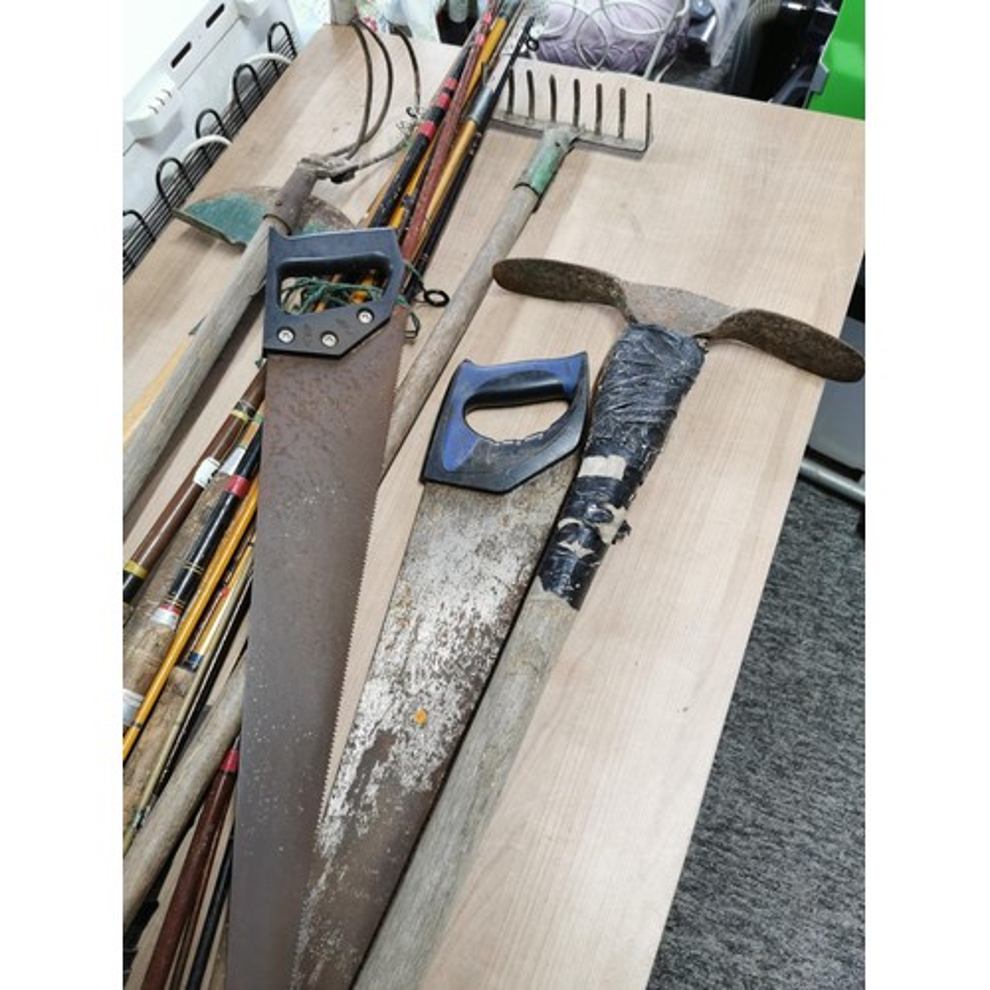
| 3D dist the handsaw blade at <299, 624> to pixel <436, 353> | 25.2cm. |
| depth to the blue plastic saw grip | 104.6cm. |
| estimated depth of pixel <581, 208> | 120.1cm. |
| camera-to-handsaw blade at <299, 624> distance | 95.0cm. |
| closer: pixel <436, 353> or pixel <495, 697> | Pixel <495, 697>. |
